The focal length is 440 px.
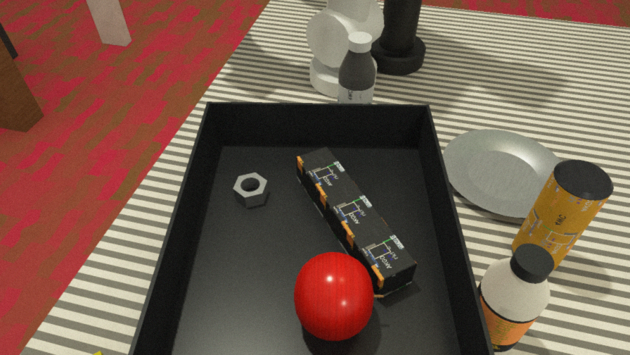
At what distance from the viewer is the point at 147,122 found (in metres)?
1.790

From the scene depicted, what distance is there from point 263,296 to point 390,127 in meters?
0.292

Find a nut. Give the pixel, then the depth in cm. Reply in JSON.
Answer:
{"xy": [249, 184], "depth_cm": 57.5}

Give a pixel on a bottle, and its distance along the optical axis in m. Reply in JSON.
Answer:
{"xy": [515, 294], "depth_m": 0.360}

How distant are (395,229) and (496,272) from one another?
0.169m

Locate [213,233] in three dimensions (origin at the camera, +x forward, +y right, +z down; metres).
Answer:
(0.530, -0.123, 0.068)

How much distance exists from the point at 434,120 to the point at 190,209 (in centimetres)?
39.6

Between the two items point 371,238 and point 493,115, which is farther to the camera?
point 493,115

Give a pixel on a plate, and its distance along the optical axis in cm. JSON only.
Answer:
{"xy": [498, 170], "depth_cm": 60.4}

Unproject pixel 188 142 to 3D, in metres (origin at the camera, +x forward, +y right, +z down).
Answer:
(0.647, -0.187, -0.052)

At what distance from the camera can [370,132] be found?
2.037 ft

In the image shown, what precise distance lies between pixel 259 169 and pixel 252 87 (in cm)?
20.0

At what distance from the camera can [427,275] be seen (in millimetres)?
491

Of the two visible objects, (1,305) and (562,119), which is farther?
(1,305)

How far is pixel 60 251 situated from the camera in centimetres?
135.8

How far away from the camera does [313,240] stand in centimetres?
52.3

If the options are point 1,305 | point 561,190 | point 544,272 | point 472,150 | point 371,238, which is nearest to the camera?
point 544,272

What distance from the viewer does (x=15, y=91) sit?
166.1cm

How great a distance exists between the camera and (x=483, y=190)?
57.8cm

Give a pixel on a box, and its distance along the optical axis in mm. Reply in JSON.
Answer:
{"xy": [355, 221], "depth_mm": 492}

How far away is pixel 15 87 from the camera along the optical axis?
165.8 centimetres
